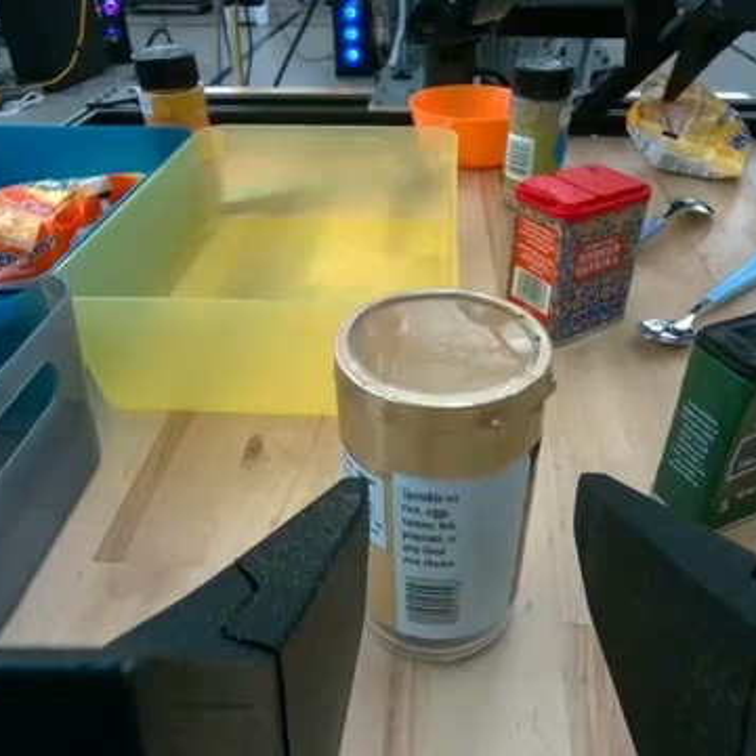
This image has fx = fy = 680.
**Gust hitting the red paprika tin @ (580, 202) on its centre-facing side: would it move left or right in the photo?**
right

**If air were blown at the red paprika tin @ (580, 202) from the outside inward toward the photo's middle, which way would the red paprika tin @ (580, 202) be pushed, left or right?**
left

